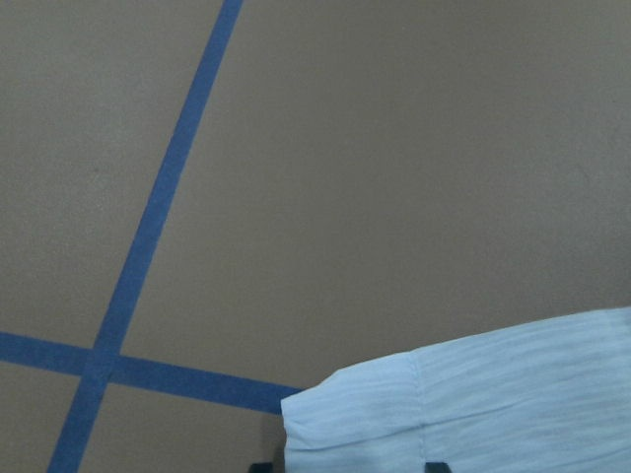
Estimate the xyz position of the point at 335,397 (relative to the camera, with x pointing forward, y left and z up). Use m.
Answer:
(0.160, -0.007, -0.055)

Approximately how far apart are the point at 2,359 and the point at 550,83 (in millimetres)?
270

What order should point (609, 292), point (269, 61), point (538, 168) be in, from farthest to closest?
1. point (269, 61)
2. point (538, 168)
3. point (609, 292)

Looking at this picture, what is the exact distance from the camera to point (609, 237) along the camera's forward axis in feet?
0.641

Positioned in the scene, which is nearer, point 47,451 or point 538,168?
point 47,451

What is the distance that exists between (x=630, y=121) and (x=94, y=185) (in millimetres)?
252

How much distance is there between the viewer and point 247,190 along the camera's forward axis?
19.8 centimetres

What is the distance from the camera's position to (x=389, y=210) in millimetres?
197

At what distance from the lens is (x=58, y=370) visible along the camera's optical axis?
0.540ft

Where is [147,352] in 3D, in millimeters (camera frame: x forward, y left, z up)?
(168, 62, -42)

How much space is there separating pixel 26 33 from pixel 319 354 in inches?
8.54

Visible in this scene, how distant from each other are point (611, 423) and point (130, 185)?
0.208m

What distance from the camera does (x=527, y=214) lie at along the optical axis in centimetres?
19.9

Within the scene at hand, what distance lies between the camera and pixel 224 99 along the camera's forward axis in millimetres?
219

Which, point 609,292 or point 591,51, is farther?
point 591,51

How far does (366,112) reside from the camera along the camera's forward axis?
21.8 centimetres

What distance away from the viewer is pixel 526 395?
0.540 ft

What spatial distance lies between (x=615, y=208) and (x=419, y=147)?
90 mm

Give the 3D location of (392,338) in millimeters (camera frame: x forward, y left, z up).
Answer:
(174, -29, -38)

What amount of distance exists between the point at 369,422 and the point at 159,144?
0.146m

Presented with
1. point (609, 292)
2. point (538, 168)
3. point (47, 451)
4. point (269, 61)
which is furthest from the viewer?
point (269, 61)

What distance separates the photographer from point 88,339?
17.0cm

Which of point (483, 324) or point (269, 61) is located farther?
point (269, 61)
